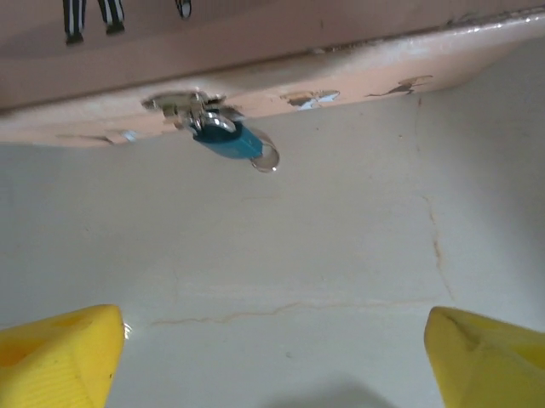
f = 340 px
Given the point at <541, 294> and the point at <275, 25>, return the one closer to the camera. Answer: point at <275, 25>
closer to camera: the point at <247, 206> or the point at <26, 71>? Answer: point at <26, 71>
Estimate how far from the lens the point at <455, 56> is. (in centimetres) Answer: 10.5
